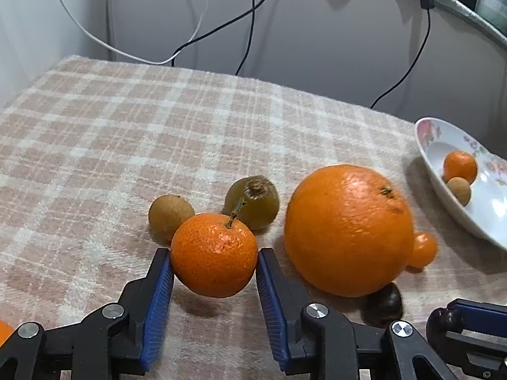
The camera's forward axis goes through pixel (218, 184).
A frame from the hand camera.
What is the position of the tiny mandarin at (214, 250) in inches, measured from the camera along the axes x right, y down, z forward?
(0.0, 1.0, 4.2)
